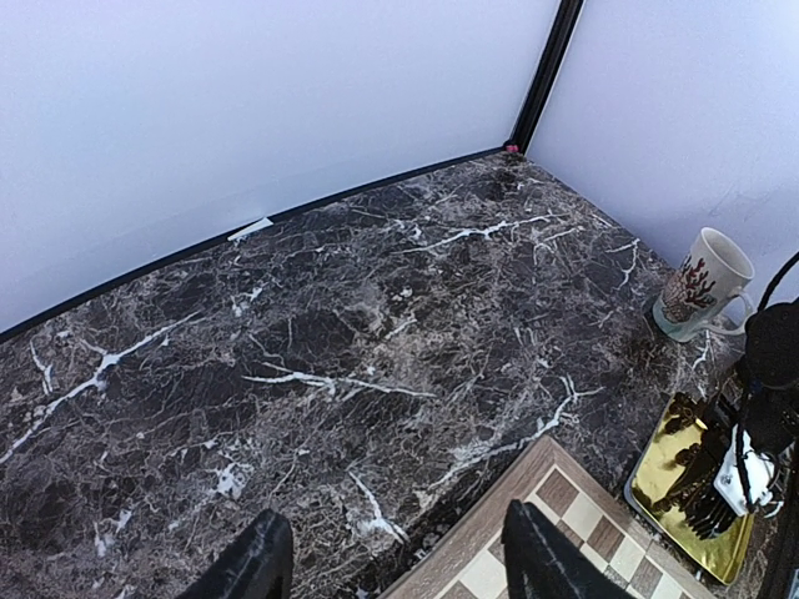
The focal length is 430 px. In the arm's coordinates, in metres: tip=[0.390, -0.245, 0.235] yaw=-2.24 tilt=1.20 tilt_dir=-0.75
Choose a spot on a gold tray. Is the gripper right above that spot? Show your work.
Gold tray: at (722, 554)
Where the gripper would land: (336, 596)
Gap right in the picture ≈ 0.383 m
Gap up in the picture ≈ -0.008 m, after correcting for the viewing angle (in raw pixels, the point is above the landing spot)
Picture right, in the arm's axes = (cos(yaw), sin(yaw)) = (cos(-2.24), sin(-2.24)) = (-0.620, -0.784)
Picture up, in the arm's axes = (-sin(yaw), cos(yaw)) = (0.784, -0.620)
Move = gap right × picture right + gap up × picture up = 0.383 × (-0.620, -0.784) + (-0.008) × (0.784, -0.620) = (-0.244, -0.295) m
New position = tip + move = (0.390, -0.245) + (-0.244, -0.295) = (0.146, -0.540) m
Length of the move = √((-0.244)² + (-0.295)²) = 0.383 m
Lined up (within 0.02 m)? 0.383 ≥ 0.02, so no
